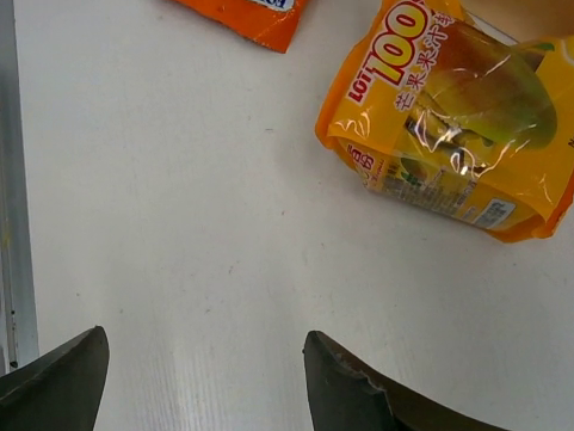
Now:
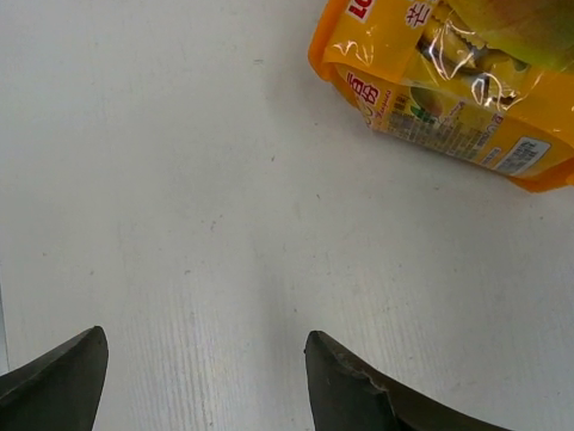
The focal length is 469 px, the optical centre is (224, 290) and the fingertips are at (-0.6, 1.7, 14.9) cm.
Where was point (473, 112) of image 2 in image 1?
[452, 178]
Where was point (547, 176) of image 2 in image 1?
[516, 229]
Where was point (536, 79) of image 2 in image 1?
[501, 153]
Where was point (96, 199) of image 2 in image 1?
[125, 247]
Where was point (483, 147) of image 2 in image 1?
[462, 205]
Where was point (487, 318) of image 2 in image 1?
[472, 351]
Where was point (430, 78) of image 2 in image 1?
[416, 150]
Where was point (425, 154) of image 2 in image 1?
[414, 210]
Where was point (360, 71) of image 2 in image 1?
[359, 143]
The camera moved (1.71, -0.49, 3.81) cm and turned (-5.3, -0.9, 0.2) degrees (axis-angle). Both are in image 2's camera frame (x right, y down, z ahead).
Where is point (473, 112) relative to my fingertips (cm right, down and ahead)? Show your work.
Same point in image 1: (452, 178)
Lens distortion: small
Without the rotation = (452, 178) rotated by (5.3, 0.9, -0.2) degrees = (467, 129)
Parallax in y = 129 − 112 = 17 px
Pixels from centre = 129 − 290 = -161 px
Depth = (focal length × move down − pixels from centre × move ahead) / parallax = (469 × (-0.49) − (-161) × 3.81) / 17 = (-229.81 − (-613.41)) / 17 = 383.6 / 17 = 22.6 cm
Right of the camera ≈ 12.2 cm
Down from the camera ≈ -8.6 cm
From the fingertips = (right, down, depth) − fingertips = (12.2, -8.6, 22.6) − (-0.6, 1.7, 14.9) = (12.8, -10.3, 7.7) cm
Between the fingers? no
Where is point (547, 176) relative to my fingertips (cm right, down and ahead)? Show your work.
Same point in image 1: (516, 229)
Lens distortion: small
Without the rotation = (516, 229) rotated by (5.3, 0.9, -0.2) degrees = (531, 182)
Parallax in x = 531 − 547 = -16 px
Pixels from centre = 531 − 224 = 307 px
Depth = (focal length × move right − pixels from centre × move ahead) / parallax = (469 × 1.71 − 307 × 3.81) / (-16) = (801.99 − 1169.67) / (-16) = -367.68 / (-16) = 23.0 cm
Right of the camera ≈ 16.0 cm
Down from the camera ≈ -5.7 cm
From the fingertips = (right, down, depth) − fingertips = (16.0, -5.7, 23.0) − (-0.6, 1.7, 14.9) = (16.6, -7.4, 8.1) cm
Between the fingers? no
